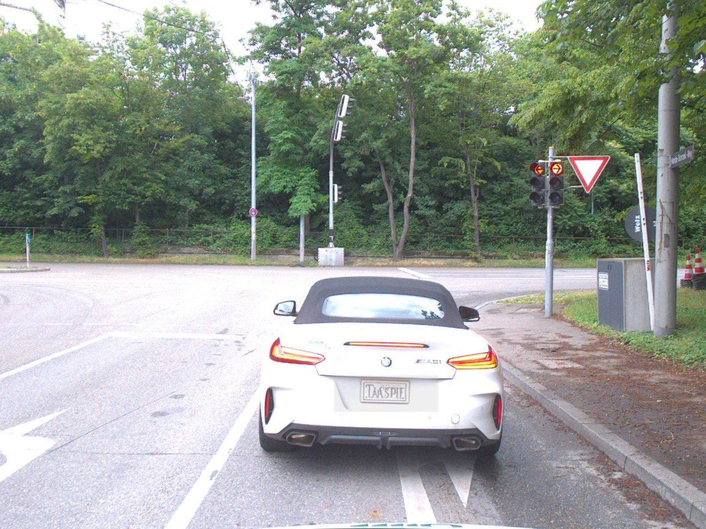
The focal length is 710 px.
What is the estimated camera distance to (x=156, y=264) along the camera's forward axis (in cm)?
3896

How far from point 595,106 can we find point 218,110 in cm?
2933

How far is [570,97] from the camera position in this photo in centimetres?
1623

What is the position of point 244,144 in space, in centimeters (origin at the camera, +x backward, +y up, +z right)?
(-4616, 739, -700)

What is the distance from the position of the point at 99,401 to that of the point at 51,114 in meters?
33.2

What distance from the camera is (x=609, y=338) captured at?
38.8 ft

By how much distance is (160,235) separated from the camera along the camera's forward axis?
4280 centimetres

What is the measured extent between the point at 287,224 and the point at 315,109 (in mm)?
6928

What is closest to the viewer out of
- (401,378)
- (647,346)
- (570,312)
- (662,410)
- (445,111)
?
(401,378)

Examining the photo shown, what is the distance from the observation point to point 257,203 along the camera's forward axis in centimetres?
4247

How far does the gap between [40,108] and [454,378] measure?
36.7 metres

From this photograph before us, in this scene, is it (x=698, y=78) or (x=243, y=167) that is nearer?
(x=698, y=78)

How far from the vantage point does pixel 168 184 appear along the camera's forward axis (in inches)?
1796

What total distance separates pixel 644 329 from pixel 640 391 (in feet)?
15.9

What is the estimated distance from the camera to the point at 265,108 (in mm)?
40788

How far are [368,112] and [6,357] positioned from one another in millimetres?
35057

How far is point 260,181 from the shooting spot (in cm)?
4071

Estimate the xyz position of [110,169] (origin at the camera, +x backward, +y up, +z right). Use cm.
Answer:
(-3908, 495, -1317)

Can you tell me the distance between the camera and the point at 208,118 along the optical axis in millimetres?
42880

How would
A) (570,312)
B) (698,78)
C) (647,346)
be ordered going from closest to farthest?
(698,78) → (647,346) → (570,312)

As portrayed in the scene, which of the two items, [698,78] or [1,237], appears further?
[1,237]

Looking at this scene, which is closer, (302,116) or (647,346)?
(647,346)

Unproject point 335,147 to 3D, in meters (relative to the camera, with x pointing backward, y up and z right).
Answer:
(-44.56, 7.01, -1.13)
